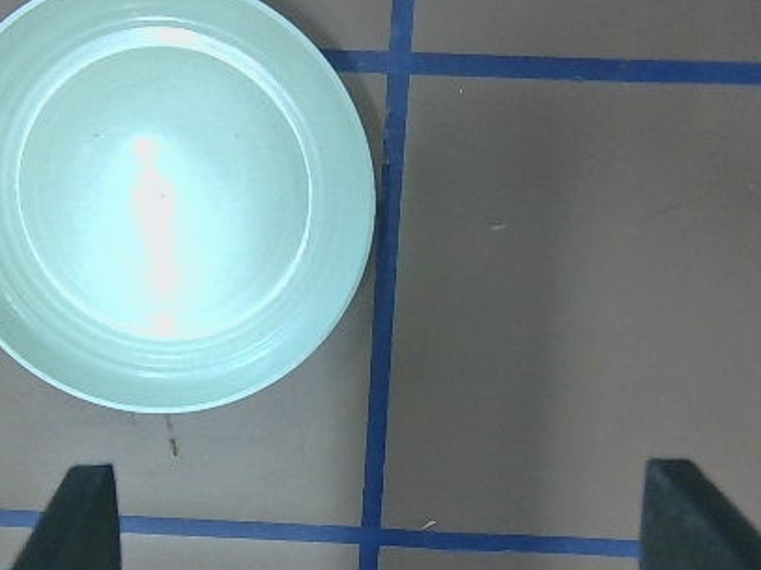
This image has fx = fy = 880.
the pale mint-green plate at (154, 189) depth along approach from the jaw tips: 25 centimetres
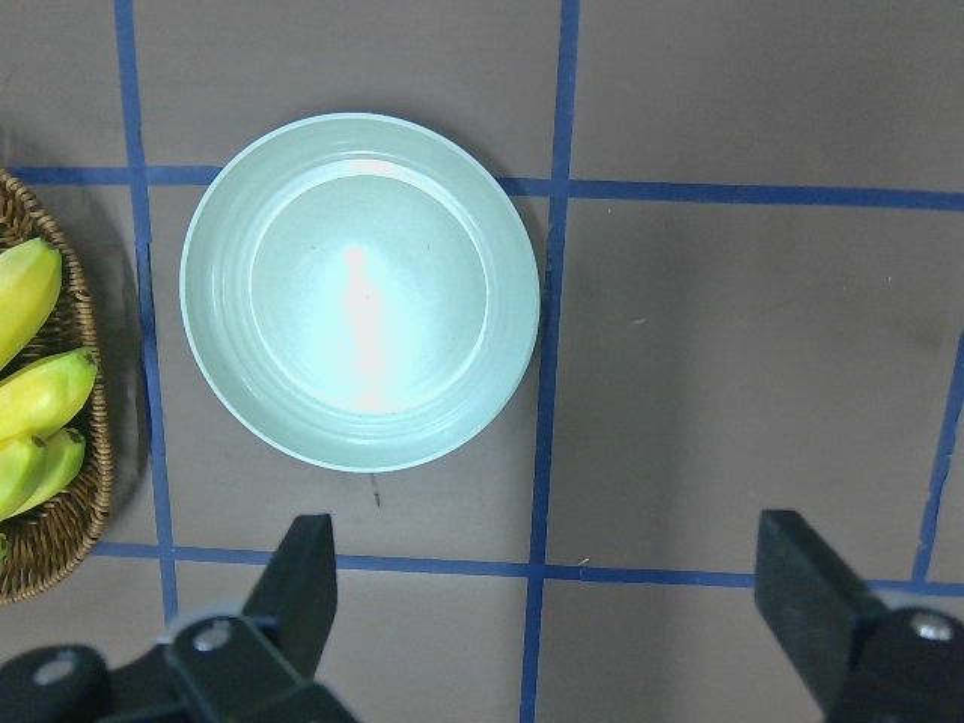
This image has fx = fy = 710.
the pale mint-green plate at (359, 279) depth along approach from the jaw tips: 25 centimetres
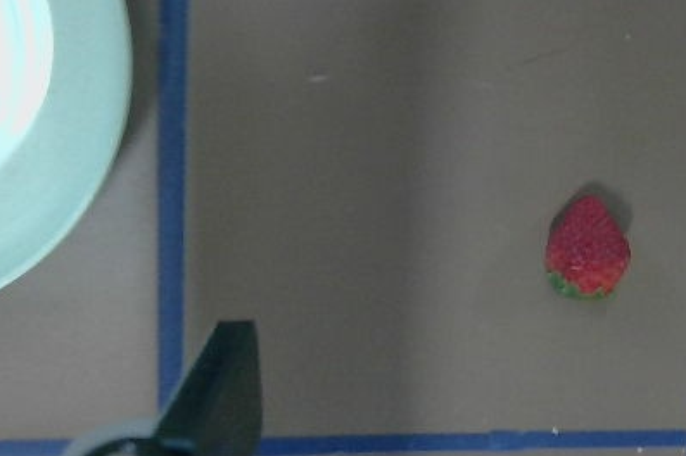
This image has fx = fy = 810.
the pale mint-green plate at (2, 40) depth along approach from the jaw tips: 11 centimetres
